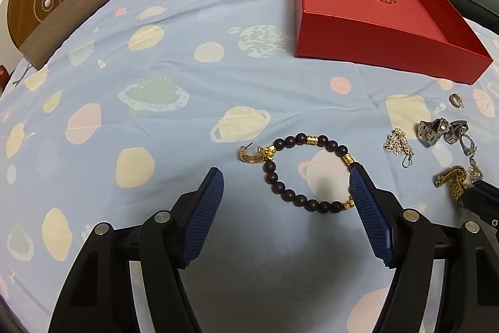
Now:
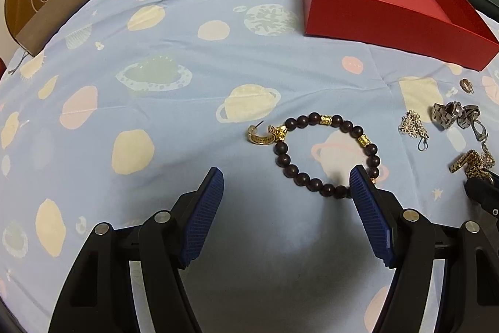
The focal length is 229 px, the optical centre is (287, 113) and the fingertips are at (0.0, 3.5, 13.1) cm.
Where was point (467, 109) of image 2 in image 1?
[454, 125]
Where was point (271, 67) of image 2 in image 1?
[262, 89]
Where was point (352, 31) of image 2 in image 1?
[341, 51]
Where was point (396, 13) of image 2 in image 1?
[384, 34]
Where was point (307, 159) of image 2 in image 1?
[294, 177]
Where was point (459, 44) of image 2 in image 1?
[449, 60]
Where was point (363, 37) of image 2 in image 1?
[353, 57]
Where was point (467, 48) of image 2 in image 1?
[458, 62]
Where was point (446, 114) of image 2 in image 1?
[431, 132]
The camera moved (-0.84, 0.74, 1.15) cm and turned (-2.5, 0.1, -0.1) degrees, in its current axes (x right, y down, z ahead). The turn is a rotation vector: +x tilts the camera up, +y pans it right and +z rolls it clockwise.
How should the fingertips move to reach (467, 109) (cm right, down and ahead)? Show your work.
Same point in image 1: (454, 125)
Lens distortion: too large to triangulate
Depth by eye ≈ 16.4 cm
Right of the camera ≈ 16.7 cm
Down from the camera ≈ -0.4 cm
Offset = (right, down, depth) - fingertips = (16.7, -0.4, 16.4) - (0.0, 3.5, 13.1) = (16.7, -3.9, 3.3) cm
Between the fingers? no
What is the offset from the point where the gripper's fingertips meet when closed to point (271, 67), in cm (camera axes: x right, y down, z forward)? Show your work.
Same point in image 1: (262, 89)
Lens distortion: small
Corrected for the turn = (262, 89) rotated by (2.5, -0.1, 0.1) degrees = (262, 79)
Shift in y = 79 - 67 = 12 px
Pixels from centre = 79 - 113 = -34 px
Depth = (focal length · move down - pixels from centre · move ahead) / shift = (229 · 0.74 - (-34) · 1.15) / 12 = (169.46 - (-39.1)) / 12 = 208.56 / 12 = 17.4 cm
Right of the camera = (x - centre x) · depth / focal length = (271 - 287) · 17.4 / 229 = -1.2 cm
Down from the camera = (y - centre y) · depth / focal length = (67 - 113) · 17.4 / 229 = -3.5 cm
Offset = (right, down, depth) - fingertips = (-1.2, -3.5, 17.4) - (0.0, 3.5, 13.1) = (-1.2, -7.0, 4.3) cm
Between the fingers? no
